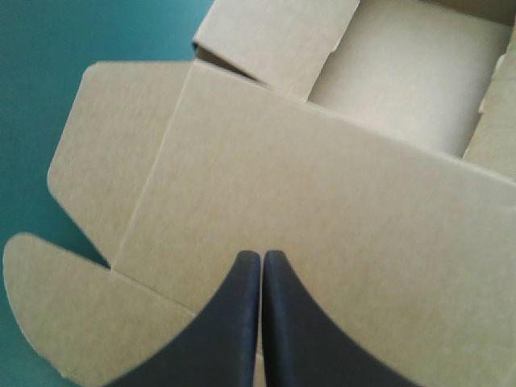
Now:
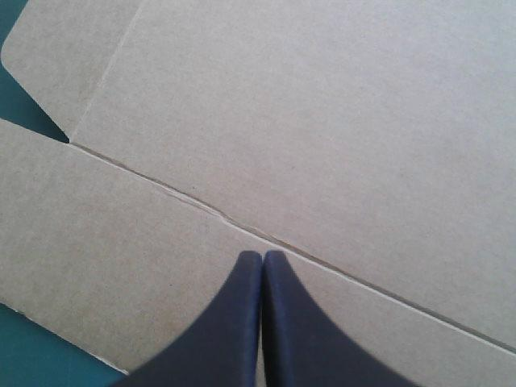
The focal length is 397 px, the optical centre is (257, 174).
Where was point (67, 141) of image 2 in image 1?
[109, 267]
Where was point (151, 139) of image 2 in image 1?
[174, 266]
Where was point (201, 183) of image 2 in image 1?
hidden
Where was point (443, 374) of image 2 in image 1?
out of view
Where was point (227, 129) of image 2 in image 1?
hidden
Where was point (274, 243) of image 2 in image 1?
hidden
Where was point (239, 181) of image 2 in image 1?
hidden
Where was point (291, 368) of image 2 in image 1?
on the gripper
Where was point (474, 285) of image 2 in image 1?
out of view
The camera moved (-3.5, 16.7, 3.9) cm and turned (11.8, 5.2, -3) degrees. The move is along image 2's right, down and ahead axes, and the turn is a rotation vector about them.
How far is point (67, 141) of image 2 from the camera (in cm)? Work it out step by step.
Same point in image 1: (109, 267)
Lens distortion: small
Without the rotation = (109, 267) rotated by (-11.8, -5.2, 3) degrees = (46, 355)
Disparity in y = 355 - 141 = 214 px
Pixels from centre = 355 - 174 = 181 px
Depth = (focal length × move down - pixels from centre × move ahead) / disparity = (397 × 16.7 - 181 × 3.9) / 214 = (6629.9 - 705.9) / 214 = 5924 / 214 = 27.7 cm
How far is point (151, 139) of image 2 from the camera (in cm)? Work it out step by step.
Same point in image 1: (174, 266)
Lens distortion: small
Without the rotation = (174, 266) rotated by (-11.8, -5.2, 3) degrees = (120, 355)
Disparity in y = 355 - 139 = 216 px
Pixels from centre = 355 - 174 = 181 px
Depth = (focal length × move down - pixels from centre × move ahead) / disparity = (397 × 16.7 - 181 × 3.9) / 216 = (6629.9 - 705.9) / 216 = 5924 / 216 = 27.4 cm
